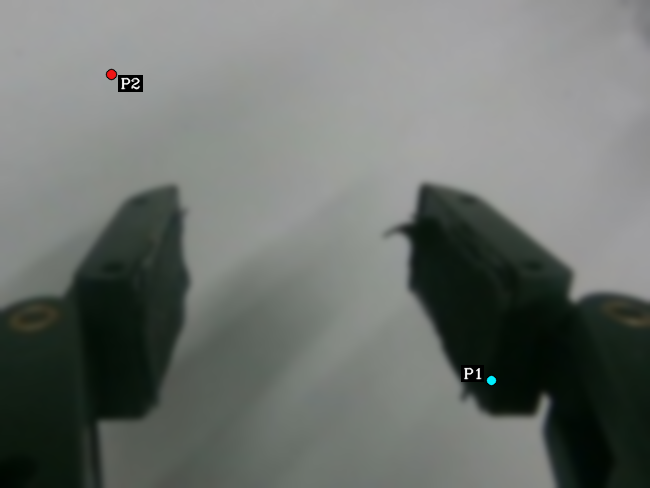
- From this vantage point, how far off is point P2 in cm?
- Relative to the camera, point P2 sits at a depth of 13.3 cm.
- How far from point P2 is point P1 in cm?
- A string stretched from point P1 to point P2 would measure 11.8 cm.
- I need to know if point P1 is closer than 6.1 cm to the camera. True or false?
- False
